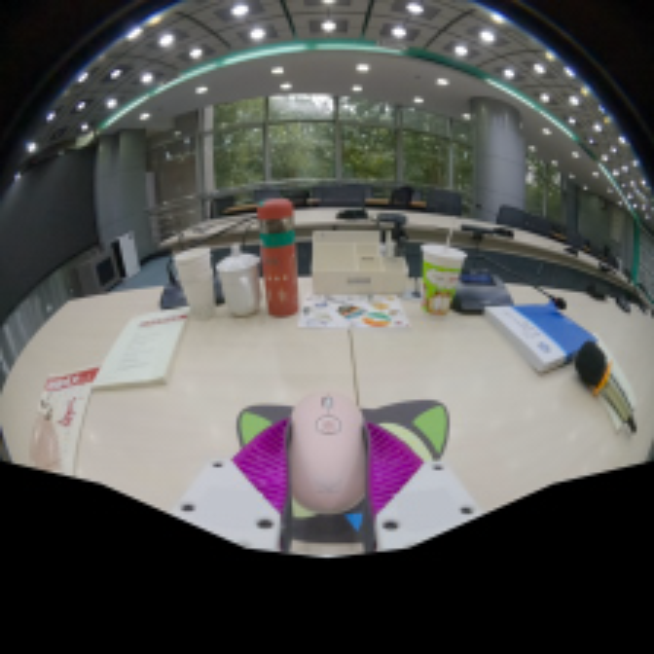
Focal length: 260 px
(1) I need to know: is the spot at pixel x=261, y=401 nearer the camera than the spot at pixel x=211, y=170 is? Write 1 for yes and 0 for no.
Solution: 1
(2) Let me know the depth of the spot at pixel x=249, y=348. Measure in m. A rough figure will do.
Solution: about 0.41 m
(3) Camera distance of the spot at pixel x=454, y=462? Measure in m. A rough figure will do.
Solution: about 0.22 m
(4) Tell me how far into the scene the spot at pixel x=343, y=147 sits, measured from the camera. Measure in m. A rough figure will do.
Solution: about 4.09 m
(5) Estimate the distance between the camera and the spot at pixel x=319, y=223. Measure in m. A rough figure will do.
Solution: about 1.48 m
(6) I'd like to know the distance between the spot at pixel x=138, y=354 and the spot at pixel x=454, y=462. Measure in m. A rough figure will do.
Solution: about 0.51 m
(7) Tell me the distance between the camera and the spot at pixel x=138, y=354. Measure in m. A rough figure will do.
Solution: about 0.37 m
